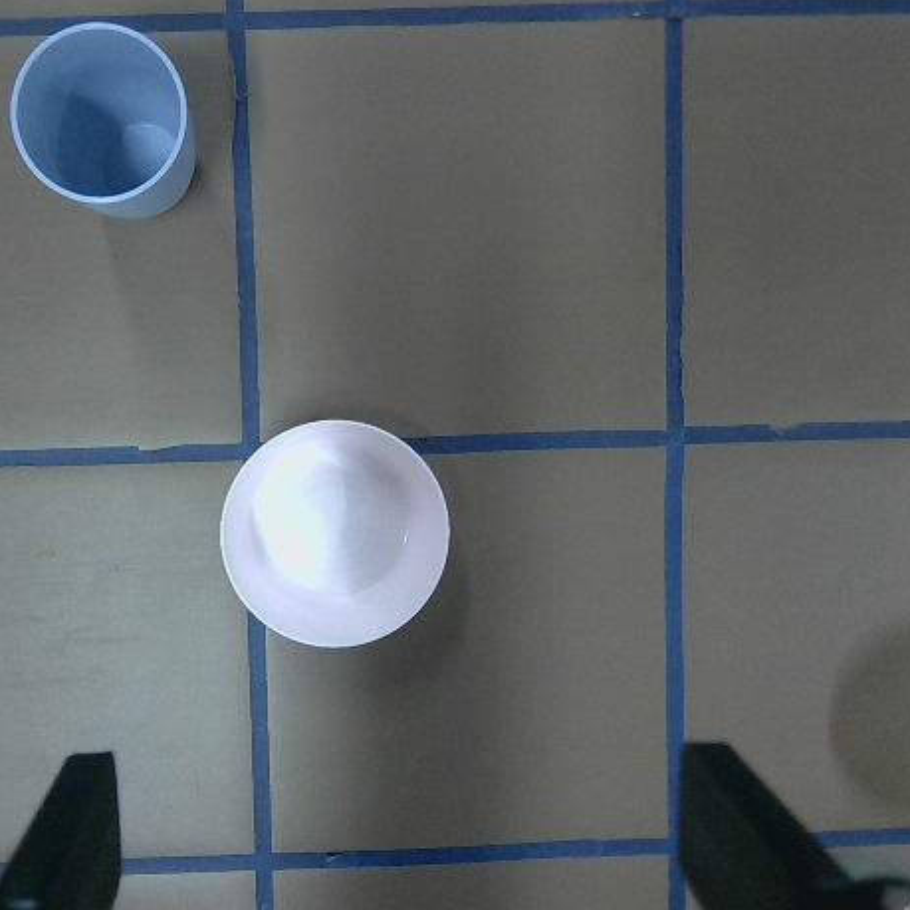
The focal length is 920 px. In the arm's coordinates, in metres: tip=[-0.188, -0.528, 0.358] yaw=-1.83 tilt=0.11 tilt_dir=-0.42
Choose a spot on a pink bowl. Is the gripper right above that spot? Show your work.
Pink bowl: pixel (336, 534)
Spot straight below the gripper: (337, 537)
Error right in the picture ≈ -0.001 m
Error up in the picture ≈ 0.002 m
Picture right, in the arm's axes = (cos(yaw), sin(yaw)) = (cos(-1.83), sin(-1.83)) = (-0.256, -0.967)
Picture up, in the arm's axes = (-sin(yaw), cos(yaw)) = (0.967, -0.256)
Move = error right * picture right + error up * picture up = -0.001 * (-0.256, -0.967) + 0.002 * (0.967, -0.256) = (0.002, 0.000) m
Target = tip + move = (-0.188, -0.528) + (0.002, 0.000) = (-0.186, -0.528) m
Length of the move = sqrt(0.002^2 + 0.000^2) = 0.002 m
Lined up (within 0.02 m)? 0.002 < 0.02, so yes
